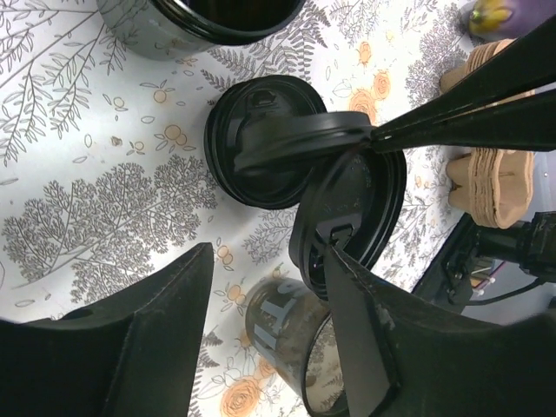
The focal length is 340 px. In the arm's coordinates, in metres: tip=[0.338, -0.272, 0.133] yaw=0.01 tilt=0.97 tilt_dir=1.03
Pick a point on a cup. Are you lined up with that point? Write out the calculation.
Cup: at (159, 29)
Spot straight below the gripper: (172, 225)
Offset right in the image ≈ -0.032 m
Offset up in the image ≈ 0.097 m
Image right, in the arm's axes = (cos(yaw), sin(yaw)) = (cos(0.01), sin(0.01)) = (1.000, 0.010)
Image up, in the arm's axes = (-sin(yaw), cos(yaw)) = (-0.010, 1.000)
Move = offset right * image right + offset up * image up = -0.032 * (1.000, 0.010) + 0.097 * (-0.010, 1.000) = (-0.033, 0.097) m
Goal = tip + move = (0.338, -0.272) + (-0.033, 0.097) = (0.305, -0.175) m
Length of the move = sqrt((-0.033)^2 + 0.097^2) = 0.102 m
Lined up (within 0.02 m)? 0.102 >= 0.02, so no
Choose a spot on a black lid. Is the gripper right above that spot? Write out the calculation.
Black lid: at (274, 95)
Spot straight below the gripper: (172, 225)
Offset right in the image ≈ 0.055 m
Offset up in the image ≈ 0.086 m
Image right, in the arm's axes = (cos(yaw), sin(yaw)) = (cos(0.01), sin(0.01)) = (1.000, 0.010)
Image up, in the arm's axes = (-sin(yaw), cos(yaw)) = (-0.010, 1.000)
Move = offset right * image right + offset up * image up = 0.055 * (1.000, 0.010) + 0.086 * (-0.010, 1.000) = (0.054, 0.087) m
Goal = tip + move = (0.338, -0.272) + (0.054, 0.087) = (0.392, -0.185) m
Length of the move = sqrt(0.054^2 + 0.087^2) = 0.102 m
Lined up (within 0.02 m)? 0.102 >= 0.02, so no
